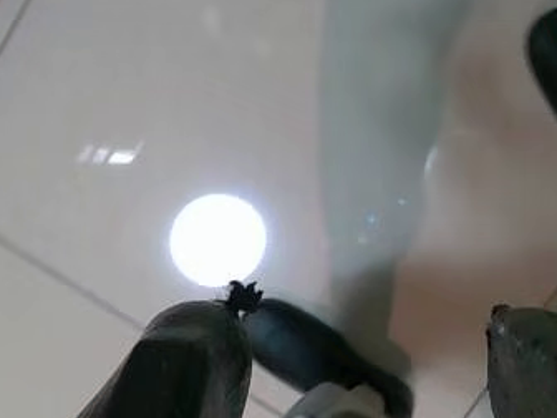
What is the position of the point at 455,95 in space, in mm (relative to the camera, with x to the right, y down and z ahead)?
(173, -110, 667)

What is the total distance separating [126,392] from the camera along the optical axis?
0.229 feet

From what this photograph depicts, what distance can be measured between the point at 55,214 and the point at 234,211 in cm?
18.5

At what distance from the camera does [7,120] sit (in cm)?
69.5

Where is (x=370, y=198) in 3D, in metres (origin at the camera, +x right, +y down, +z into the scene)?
(0.094, -0.009, 0.687)

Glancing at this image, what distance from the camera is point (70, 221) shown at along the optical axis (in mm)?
709

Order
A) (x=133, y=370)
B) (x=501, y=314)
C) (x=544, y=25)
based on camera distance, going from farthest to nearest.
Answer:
(x=544, y=25) → (x=501, y=314) → (x=133, y=370)

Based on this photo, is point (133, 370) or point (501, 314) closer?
point (133, 370)

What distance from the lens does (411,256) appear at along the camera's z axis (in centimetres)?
68.7

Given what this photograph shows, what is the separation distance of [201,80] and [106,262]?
212mm

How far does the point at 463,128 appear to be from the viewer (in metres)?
0.666

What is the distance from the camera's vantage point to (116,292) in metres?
0.719

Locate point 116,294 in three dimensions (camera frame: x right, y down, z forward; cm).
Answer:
(-17.0, 9.2, 71.9)

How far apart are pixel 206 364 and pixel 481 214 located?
632 millimetres

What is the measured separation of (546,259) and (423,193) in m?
0.142

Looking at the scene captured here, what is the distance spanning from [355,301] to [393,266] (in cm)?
5.4

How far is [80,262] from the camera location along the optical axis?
2.348 feet

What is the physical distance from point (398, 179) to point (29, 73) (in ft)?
1.248

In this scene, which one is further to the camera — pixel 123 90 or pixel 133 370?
pixel 123 90

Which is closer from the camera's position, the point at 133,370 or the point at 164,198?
the point at 133,370

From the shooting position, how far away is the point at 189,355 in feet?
0.240

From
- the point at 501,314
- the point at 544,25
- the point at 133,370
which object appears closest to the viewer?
the point at 133,370

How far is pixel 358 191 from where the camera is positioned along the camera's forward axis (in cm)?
69.0
